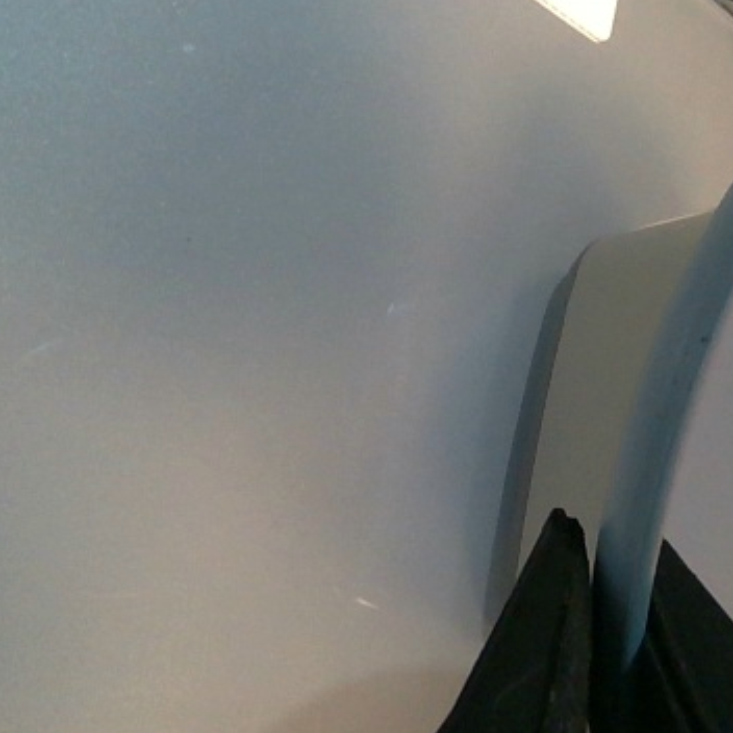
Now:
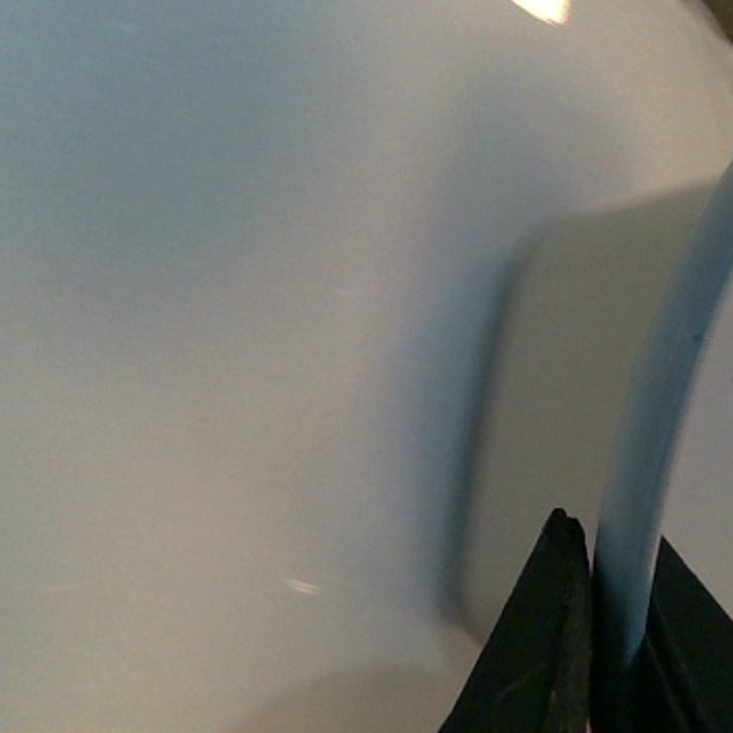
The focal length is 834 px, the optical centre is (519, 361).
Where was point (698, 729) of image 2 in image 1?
on the gripper
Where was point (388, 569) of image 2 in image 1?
hidden
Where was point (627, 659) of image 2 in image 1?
on the gripper
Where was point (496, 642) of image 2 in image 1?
on the gripper
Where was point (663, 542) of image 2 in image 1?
on the gripper
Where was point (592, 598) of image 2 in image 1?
on the gripper
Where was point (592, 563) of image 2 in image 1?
on the gripper
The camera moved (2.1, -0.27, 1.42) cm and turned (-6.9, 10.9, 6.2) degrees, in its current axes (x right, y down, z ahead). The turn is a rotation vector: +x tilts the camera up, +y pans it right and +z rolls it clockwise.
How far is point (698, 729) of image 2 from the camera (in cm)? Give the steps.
Same point in image 1: it moves with the camera, so can't triangulate
Depth ~ 6.8 cm
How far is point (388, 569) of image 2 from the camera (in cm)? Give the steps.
Same point in image 1: hidden, so can't triangulate
Depth ~ 40.9 cm
